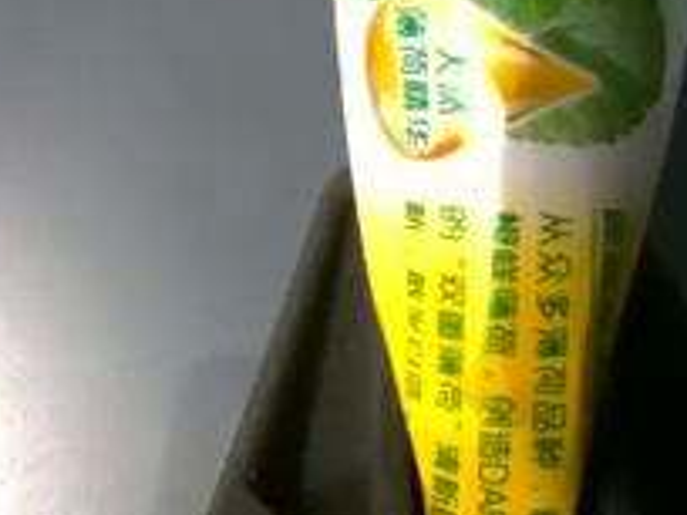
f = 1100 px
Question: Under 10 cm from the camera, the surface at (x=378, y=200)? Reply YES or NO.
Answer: YES.

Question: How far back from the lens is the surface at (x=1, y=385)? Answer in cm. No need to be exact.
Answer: 15

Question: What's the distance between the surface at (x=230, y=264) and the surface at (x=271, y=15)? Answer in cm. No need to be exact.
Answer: 4

